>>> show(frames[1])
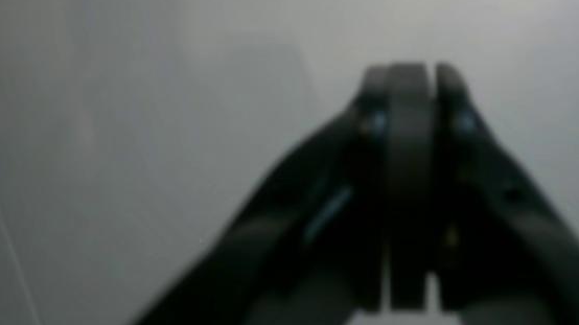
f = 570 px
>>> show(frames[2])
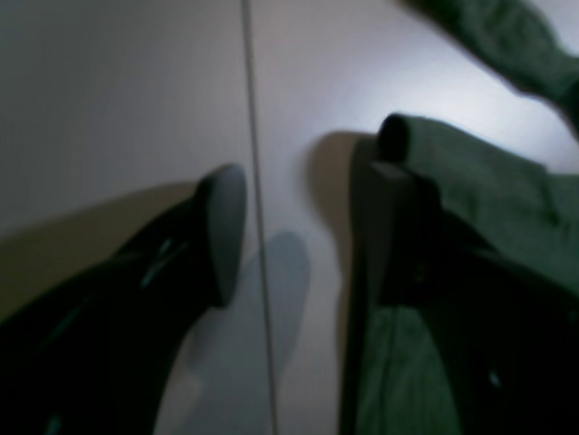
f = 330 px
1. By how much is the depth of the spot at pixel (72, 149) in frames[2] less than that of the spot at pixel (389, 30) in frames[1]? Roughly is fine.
4 inches.
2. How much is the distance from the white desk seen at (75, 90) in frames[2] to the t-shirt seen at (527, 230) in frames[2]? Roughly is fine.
Roughly 10 inches.
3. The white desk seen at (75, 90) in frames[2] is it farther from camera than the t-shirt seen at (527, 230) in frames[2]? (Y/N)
N.
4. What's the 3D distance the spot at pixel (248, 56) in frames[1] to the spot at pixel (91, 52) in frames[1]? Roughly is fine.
Roughly 3 inches.
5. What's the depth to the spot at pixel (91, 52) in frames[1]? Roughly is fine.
Roughly 11 inches.
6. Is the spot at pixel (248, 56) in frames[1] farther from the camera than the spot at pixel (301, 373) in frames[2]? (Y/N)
Y.
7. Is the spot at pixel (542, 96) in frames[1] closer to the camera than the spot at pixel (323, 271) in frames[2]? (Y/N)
N.
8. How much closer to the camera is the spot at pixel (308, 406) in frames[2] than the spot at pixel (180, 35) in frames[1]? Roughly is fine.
5 inches.
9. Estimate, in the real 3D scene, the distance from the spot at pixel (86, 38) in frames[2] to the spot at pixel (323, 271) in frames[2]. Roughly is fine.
Roughly 4 inches.
